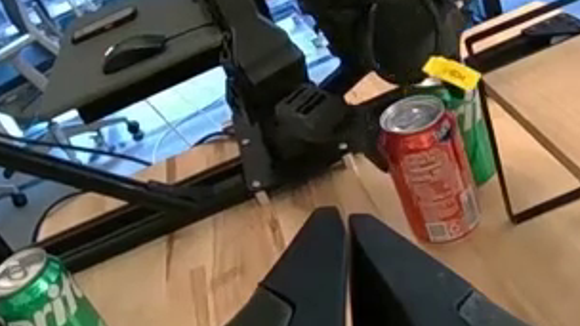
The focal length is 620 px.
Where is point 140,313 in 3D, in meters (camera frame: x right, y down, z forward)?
(-0.149, 0.149, 0.627)

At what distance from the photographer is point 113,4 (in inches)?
57.92

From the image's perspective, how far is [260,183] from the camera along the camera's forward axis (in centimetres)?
70.6

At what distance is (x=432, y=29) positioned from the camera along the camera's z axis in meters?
0.405

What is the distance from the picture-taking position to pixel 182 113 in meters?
2.944

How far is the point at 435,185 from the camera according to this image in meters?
0.506

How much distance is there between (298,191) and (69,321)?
0.275m

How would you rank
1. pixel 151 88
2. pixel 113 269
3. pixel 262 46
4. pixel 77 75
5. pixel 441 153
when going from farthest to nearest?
pixel 77 75
pixel 151 88
pixel 113 269
pixel 262 46
pixel 441 153

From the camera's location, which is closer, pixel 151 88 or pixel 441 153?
pixel 441 153

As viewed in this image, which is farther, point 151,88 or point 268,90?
point 151,88

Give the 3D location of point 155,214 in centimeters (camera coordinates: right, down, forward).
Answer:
(-15.9, 6.0, 74.1)

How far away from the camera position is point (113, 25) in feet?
4.326

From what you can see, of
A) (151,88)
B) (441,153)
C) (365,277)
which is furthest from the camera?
(151,88)

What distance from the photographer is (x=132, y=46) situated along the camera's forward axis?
1069 millimetres

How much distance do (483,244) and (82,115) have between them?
0.754m

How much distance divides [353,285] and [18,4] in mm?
3004

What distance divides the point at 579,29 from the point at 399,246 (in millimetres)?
729

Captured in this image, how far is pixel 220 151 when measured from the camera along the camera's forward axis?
2.762 ft

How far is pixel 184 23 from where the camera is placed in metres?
1.150

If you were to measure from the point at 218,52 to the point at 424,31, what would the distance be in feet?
2.262

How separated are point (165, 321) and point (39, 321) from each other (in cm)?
12.3

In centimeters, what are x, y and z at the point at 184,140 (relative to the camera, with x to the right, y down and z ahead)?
(-47.1, -10.6, 276.9)
